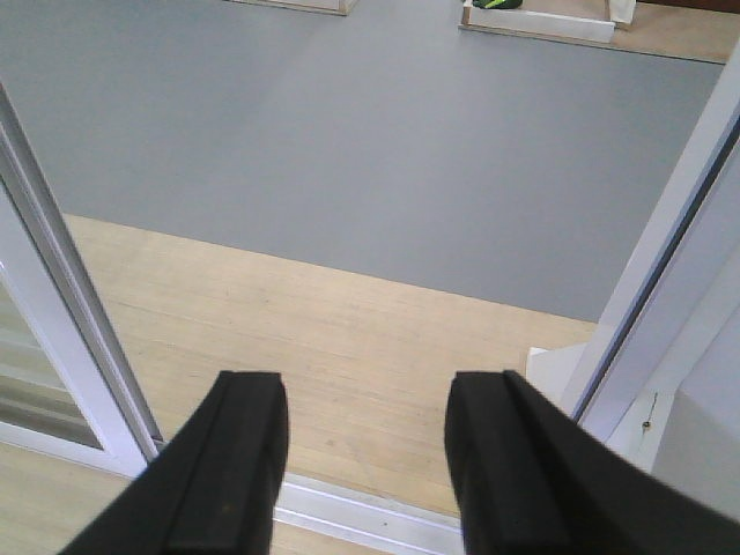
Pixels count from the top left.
**Could you estimate how far the surface at (596,53) is from the camera? Tell me briefly.**
The depth at the surface at (596,53) is 8.0ft.

**Along the viewing direction, how far away is the floor track at pixel (370,513)? Answer in a sentence.**
The distance between the lens and the floor track at pixel (370,513) is 3.3ft.

**Tell me which of the surface at (290,120) and the surface at (83,187) sits nearer to the lens. Answer in a sentence.**
For the surface at (290,120) versus the surface at (83,187), closer to the camera is the surface at (83,187).

**the surface at (364,197) further from lens than the surface at (346,508)**
Yes

**Find the distance between the surface at (290,120) and the surface at (364,197). Answer in a sentence.**
The estimated distance from the surface at (364,197) to the surface at (290,120) is 1.5ft.

